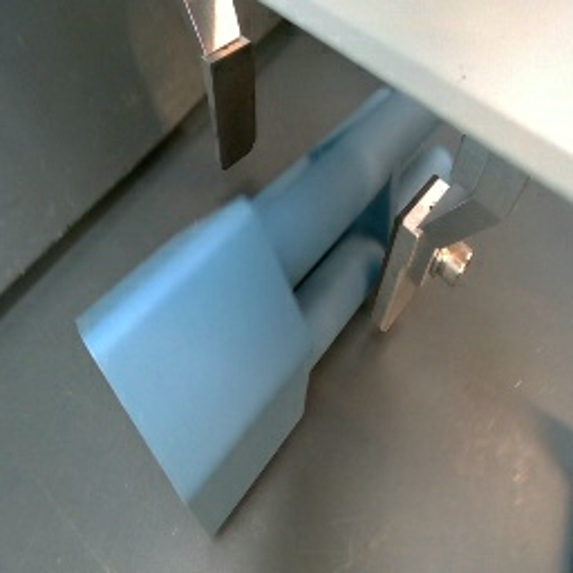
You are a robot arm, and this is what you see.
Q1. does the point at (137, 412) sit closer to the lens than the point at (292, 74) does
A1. yep

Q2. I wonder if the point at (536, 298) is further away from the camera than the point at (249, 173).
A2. nope

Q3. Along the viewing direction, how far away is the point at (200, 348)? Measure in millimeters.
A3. 75 mm

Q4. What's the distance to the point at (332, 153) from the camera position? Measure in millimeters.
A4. 110 mm

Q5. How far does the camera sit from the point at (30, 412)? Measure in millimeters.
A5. 128 mm

